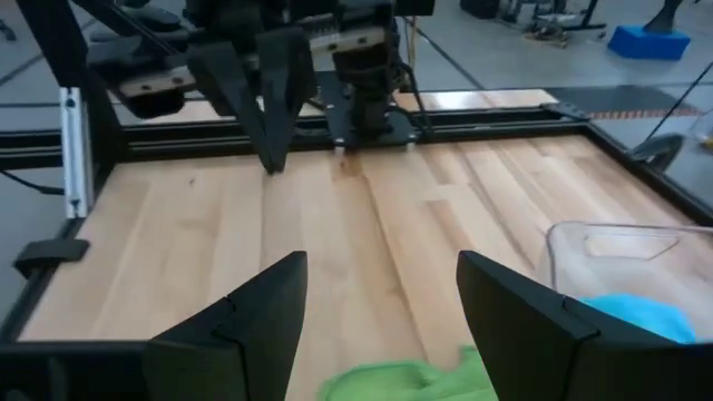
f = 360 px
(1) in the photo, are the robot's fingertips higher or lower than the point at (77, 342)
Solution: higher
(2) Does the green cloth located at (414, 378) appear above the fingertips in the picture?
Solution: no
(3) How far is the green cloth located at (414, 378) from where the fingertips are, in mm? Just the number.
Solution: 208
